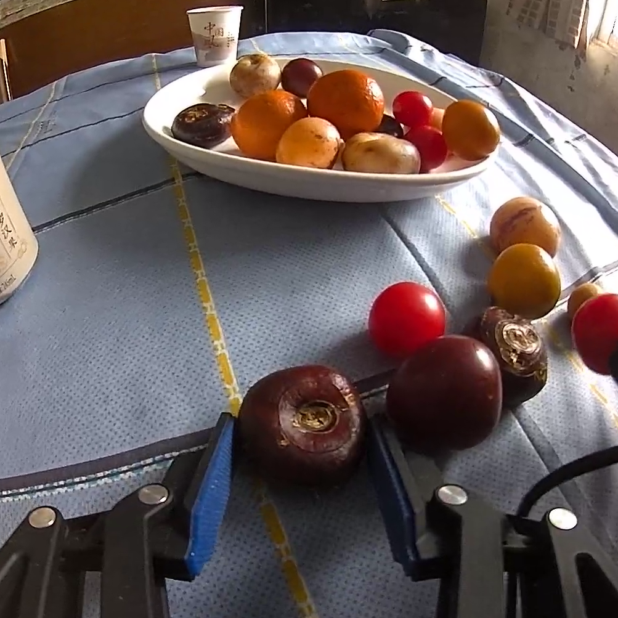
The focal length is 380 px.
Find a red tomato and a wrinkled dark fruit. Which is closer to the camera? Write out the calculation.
Red tomato: pixel (407, 315), depth ≈ 13.5 cm
Wrinkled dark fruit: pixel (301, 418), depth ≈ 11.0 cm
Comparison: 11.0 < 13.5
Closer to the camera: wrinkled dark fruit
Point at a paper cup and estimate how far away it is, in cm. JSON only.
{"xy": [212, 25], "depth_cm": 34.7}
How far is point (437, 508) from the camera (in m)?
0.07
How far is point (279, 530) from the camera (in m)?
0.11
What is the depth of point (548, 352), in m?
0.16
